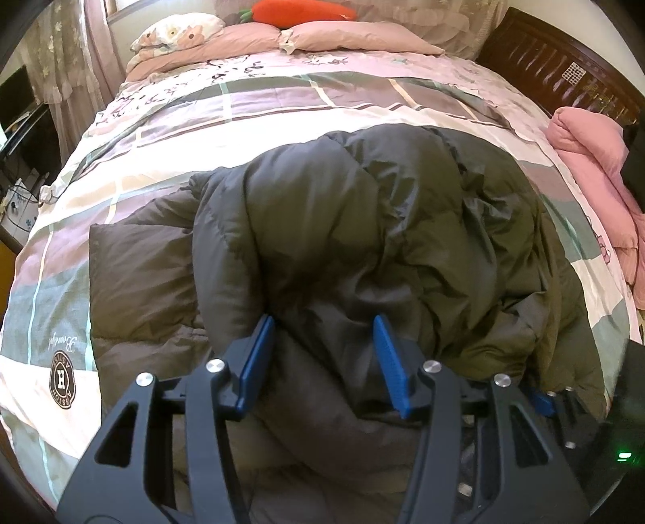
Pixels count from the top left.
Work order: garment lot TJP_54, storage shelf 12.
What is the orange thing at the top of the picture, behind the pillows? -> It looks like a plush carrot or a carrot-shaped cushion.
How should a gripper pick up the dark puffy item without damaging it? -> Pinch a fold of the fabric gently and lift slowly so it doesn't snag or tear.
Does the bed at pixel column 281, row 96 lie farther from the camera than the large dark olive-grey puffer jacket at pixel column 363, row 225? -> Yes
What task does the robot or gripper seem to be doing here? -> It seems to be handling a dark puffy garment on a bed, perhaps to fold or straighten it.
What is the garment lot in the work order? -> TJP_54
